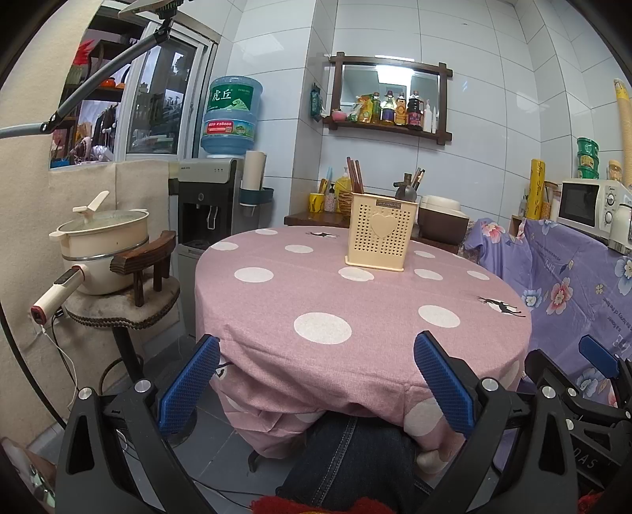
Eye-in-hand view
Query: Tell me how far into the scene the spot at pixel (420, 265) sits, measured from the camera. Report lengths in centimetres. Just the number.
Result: 58.9
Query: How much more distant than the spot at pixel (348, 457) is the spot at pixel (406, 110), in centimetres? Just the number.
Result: 90.3
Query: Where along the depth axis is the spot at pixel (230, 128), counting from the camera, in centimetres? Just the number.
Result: 88.6
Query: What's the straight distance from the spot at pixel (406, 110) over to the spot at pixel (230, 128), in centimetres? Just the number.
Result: 95.6
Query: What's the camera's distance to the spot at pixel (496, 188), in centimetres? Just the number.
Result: 114.2
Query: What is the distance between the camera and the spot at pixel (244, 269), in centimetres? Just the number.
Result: 44.7
